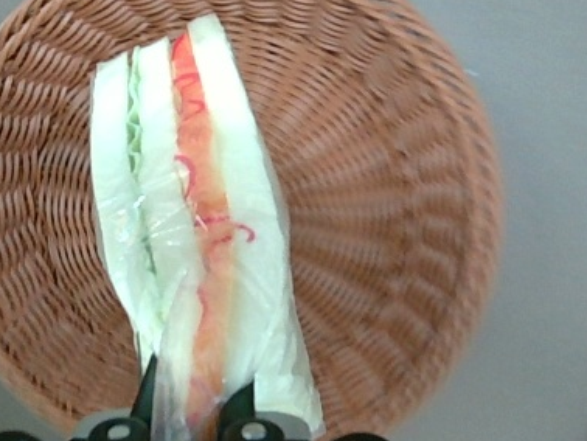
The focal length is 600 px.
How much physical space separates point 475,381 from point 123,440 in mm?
320

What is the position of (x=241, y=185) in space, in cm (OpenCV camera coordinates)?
(-1.4, -1.0, 16.2)

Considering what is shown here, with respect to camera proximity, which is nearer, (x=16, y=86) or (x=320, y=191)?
(x=16, y=86)

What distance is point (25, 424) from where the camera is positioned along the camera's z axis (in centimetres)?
39.1

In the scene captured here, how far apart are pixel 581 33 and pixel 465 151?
0.377 feet

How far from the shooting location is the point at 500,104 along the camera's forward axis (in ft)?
1.16

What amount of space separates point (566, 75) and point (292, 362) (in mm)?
281

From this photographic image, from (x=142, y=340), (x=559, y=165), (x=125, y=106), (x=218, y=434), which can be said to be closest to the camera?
(x=218, y=434)

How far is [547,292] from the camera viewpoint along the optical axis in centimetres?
38.0

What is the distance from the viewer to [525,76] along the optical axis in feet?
1.15

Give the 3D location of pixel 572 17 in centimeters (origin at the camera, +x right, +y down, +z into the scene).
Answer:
(15.6, -11.4, 34.4)

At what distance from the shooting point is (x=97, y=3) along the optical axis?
11.49 inches

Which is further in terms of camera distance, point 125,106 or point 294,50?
point 294,50

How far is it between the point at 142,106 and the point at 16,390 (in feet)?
0.73

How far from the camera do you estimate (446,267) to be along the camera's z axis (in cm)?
33.0

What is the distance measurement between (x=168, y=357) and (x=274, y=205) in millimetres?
48

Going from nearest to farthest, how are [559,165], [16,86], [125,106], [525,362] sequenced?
[125,106] < [16,86] < [559,165] < [525,362]

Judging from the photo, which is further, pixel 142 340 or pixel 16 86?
pixel 16 86

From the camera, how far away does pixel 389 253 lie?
35.5 cm

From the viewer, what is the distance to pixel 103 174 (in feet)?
0.57

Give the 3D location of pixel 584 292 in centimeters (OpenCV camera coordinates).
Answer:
(17.6, 4.3, 38.1)

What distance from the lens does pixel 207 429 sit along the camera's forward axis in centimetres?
13.2

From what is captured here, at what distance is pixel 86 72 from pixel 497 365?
30.6 centimetres
